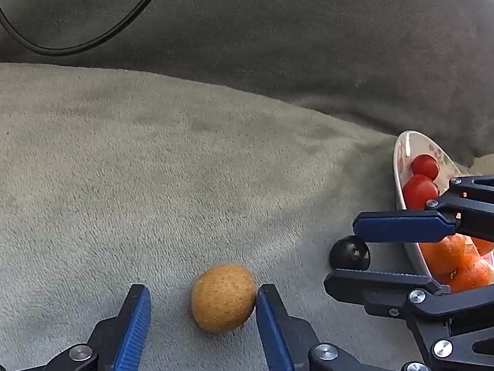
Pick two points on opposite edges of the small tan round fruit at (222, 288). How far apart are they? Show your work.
Actual span ≈ 2.8 cm
Edges: (222, 264), (222, 333)
Span in pixels = 333 − 264 = 69 px
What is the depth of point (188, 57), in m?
0.201
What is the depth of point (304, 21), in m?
0.179
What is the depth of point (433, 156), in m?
0.245
